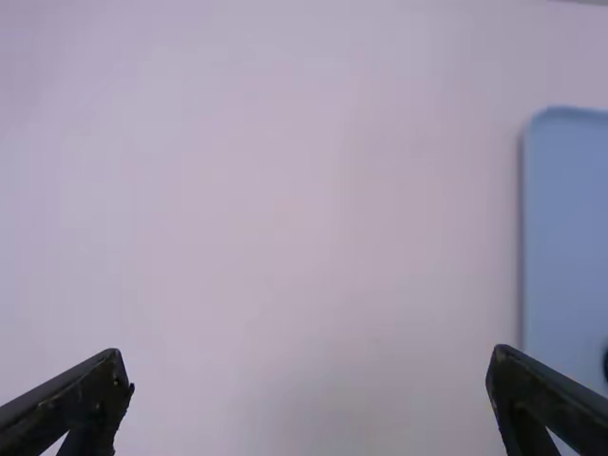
the surface at (x=204, y=139) depth value (millimeters) = 307
the surface at (x=408, y=275) z distance from camera (millimeters) = 264
camera-to-surface at (x=427, y=75) distance (millimeters) = 326
the surface at (x=204, y=139) ↔ the surface at (x=545, y=26) distance (millimeters) = 331
excess range of the surface at (x=545, y=26) relative to the surface at (x=572, y=411) (millimeters) = 280
